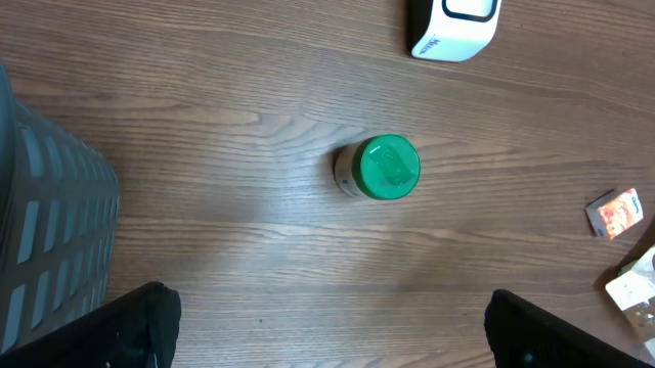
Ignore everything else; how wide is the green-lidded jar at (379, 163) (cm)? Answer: Approximately 6.1 centimeters.
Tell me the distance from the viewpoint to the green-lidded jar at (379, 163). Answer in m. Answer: 0.321 meters or so.
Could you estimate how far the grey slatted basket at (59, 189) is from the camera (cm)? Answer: It's 17.4 centimeters away.
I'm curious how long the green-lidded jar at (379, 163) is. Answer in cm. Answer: close to 9.3 centimeters
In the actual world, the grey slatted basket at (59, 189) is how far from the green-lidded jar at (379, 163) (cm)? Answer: Looks like 24.2 centimeters.
